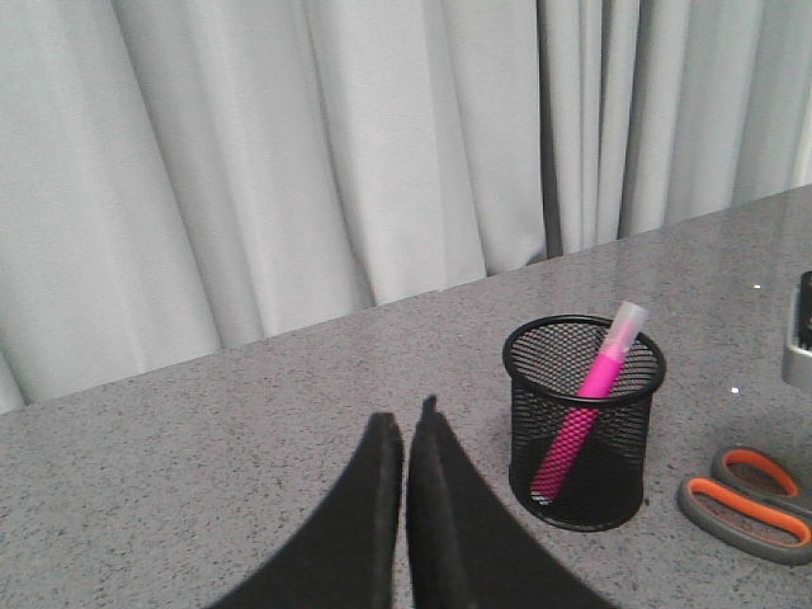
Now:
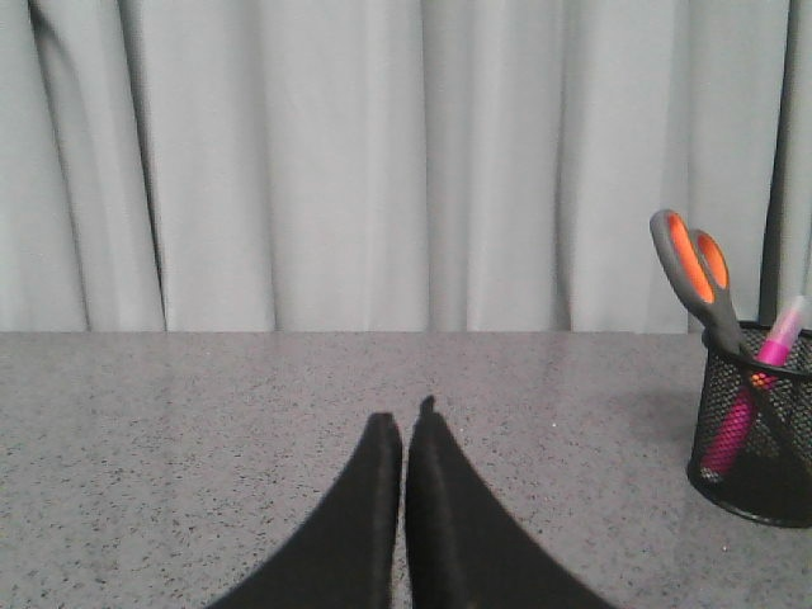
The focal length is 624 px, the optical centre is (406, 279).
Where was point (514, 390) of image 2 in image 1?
[329, 419]
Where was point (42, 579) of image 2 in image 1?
out of view
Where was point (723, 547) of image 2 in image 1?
hidden
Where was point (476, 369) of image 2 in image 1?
[283, 399]
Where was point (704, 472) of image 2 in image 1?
[534, 495]
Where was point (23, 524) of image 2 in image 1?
out of view
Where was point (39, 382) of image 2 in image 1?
out of view
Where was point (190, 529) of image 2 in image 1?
out of view
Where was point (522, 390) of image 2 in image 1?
[337, 415]
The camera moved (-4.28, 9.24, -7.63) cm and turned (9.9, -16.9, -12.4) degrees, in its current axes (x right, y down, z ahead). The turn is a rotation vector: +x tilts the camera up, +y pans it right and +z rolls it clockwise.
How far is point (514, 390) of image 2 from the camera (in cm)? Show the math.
Same point in image 1: (329, 419)
Lens distortion: small
With the camera's turn undone = (329, 419) rotated by (-9.9, 16.9, 12.4) degrees = (472, 537)
Disparity in y = 537 − 390 = 147 px
Pixels from centre = 537 − 279 = 258 px
Depth = (focal length × move down − pixels from centre × move ahead) ÷ disparity = (624 × 9.24 − 258 × (-7.63)) ÷ 147 = (5765.76 − (-1968.54)) ÷ 147 = 7734.3 ÷ 147 = 52.6 cm
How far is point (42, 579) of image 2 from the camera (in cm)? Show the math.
Same point in image 1: out of view, so can't triangulate
Estimated depth ≈ 30.7 cm
